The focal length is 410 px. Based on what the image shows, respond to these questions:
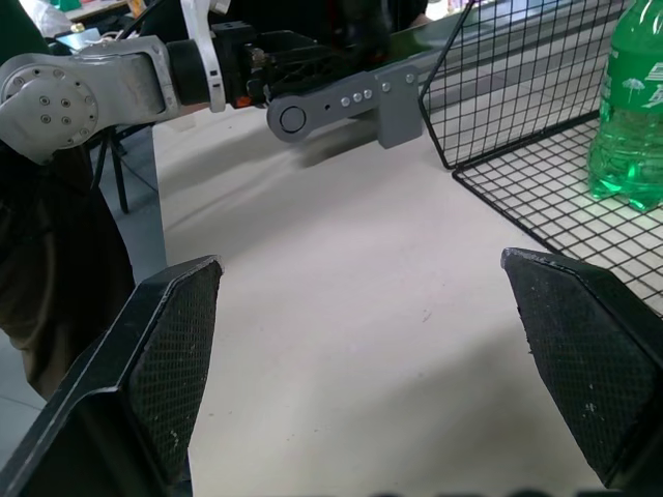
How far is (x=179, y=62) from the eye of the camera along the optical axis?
0.948ft

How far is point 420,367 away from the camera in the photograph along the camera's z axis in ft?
0.653

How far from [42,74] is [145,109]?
0.062 m

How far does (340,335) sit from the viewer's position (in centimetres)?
22.4

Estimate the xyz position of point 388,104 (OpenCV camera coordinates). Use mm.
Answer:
(52, -120, 342)

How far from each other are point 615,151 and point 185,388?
0.269 m

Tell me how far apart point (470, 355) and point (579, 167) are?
0.188m

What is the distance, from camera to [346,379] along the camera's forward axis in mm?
203

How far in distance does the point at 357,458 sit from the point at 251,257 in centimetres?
16.0

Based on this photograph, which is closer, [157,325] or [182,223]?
[157,325]

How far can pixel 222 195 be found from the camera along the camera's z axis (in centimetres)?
37.0

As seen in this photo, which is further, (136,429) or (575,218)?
(575,218)

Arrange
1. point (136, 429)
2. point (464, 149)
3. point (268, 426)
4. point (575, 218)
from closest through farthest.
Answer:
point (136, 429), point (268, 426), point (575, 218), point (464, 149)

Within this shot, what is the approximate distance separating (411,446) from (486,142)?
257mm

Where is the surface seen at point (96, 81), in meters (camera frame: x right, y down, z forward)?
(-0.152, -0.110, 0.269)

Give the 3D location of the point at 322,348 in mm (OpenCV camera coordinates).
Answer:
(-2, 54, 221)

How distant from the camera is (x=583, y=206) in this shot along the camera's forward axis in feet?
0.867

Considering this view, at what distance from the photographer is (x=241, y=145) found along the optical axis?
43.5 cm

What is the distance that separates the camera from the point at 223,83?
0.987 ft

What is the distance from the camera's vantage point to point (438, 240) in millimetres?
264

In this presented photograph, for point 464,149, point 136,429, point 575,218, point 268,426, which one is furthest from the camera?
point 464,149

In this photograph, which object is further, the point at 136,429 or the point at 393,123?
the point at 393,123

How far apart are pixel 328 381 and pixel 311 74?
23.1cm
